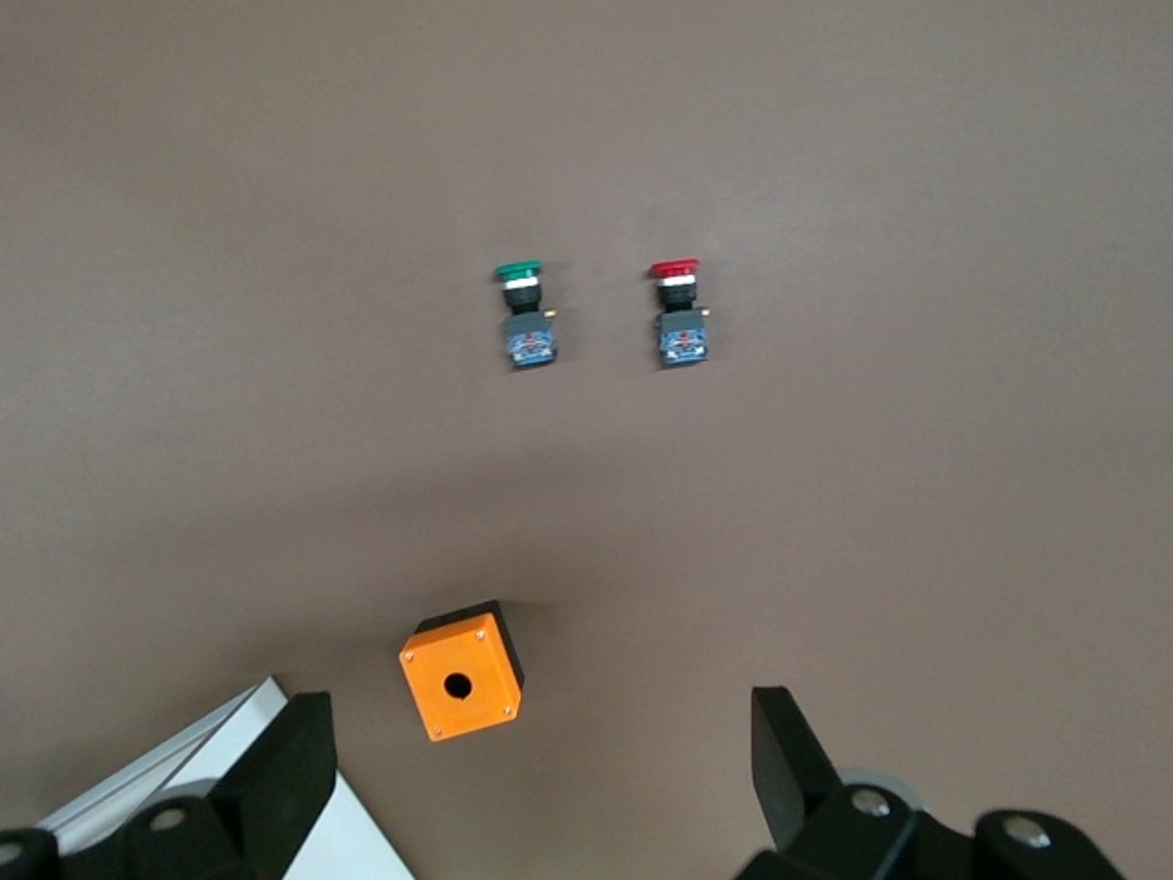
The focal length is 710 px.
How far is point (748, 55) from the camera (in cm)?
53.2
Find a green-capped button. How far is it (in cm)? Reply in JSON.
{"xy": [525, 312], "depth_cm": 54.8}
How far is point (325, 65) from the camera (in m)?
0.540
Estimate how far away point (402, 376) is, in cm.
57.5
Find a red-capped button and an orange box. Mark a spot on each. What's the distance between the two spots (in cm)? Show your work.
Red-capped button: pixel (679, 312), depth ≈ 53.7 cm
Orange box: pixel (462, 668), depth ≈ 54.5 cm
Offset in the image plane ≈ 31.8 cm
Depth offset = 54.5 - 53.7 = 0.8 cm
Straight-line distance = √(offset in the image plane² + depth offset²) = √(31.8² + 0.8²) = 31.8 cm
